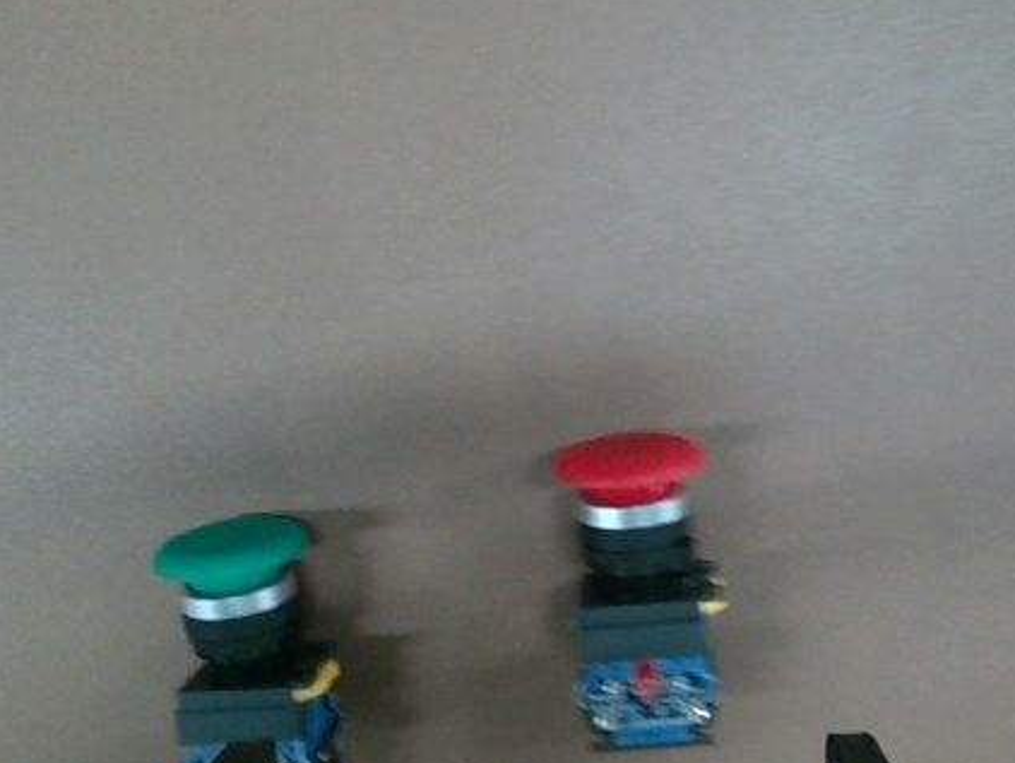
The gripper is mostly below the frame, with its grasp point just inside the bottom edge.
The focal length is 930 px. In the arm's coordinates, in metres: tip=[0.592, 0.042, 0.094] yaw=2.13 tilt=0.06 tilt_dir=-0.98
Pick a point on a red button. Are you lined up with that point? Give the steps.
Red button: pixel (638, 600)
Where the gripper would land: (584, 616)
Offset right in the picture ≈ 0.013 m
Offset up in the picture ≈ 0.005 m
Picture right, in the arm's axes = (cos(yaw), sin(yaw)) = (cos(2.13), sin(2.13)) = (-0.531, 0.848)
Picture up, in the arm's axes = (-sin(yaw), cos(yaw)) = (-0.848, -0.531)
Move = offset right × picture right + offset up × picture up = 0.013 × (-0.531, 0.848) + 0.005 × (-0.848, -0.531) = (-0.011, 0.008) m
Target = tip + move = (0.592, 0.042) + (-0.011, 0.008) = (0.581, 0.050) m
Length of the move = √((-0.011)² + 0.008²) = 0.014 m
Lined up (within 0.02 m)? 0.014 < 0.02, so yes
